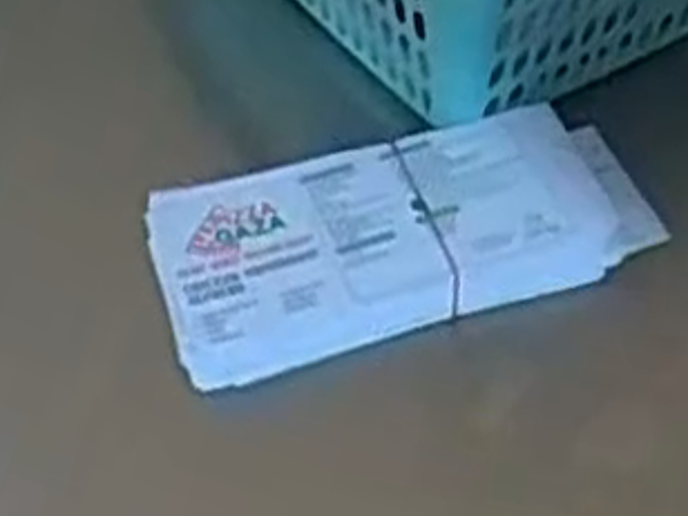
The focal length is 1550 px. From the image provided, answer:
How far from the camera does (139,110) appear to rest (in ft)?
2.276

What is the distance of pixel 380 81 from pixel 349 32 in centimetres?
2.3

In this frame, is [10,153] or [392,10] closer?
[392,10]

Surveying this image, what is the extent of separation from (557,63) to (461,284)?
11.0cm

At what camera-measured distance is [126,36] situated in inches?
26.98

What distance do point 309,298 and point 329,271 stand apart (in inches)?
0.49

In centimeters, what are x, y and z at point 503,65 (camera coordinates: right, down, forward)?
(6.0, -7.2, 57.4)

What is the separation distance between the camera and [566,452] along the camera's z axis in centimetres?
52.4

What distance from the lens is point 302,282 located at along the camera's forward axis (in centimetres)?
53.6

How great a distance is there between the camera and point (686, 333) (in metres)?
0.548

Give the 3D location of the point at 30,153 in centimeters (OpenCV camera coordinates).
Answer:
(-13.5, -4.6, 69.1)

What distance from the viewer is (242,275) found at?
53.7 cm

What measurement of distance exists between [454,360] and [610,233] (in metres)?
0.076

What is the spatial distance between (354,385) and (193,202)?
0.090 metres

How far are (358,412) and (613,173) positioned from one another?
0.463 ft

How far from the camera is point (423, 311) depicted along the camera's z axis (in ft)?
1.765

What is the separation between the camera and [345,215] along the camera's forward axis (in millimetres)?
553

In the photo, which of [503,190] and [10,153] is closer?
[503,190]

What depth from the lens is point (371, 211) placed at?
55.4 cm

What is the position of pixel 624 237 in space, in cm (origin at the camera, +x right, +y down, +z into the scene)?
(10.2, -0.7, 55.9)

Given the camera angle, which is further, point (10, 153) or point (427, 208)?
point (10, 153)
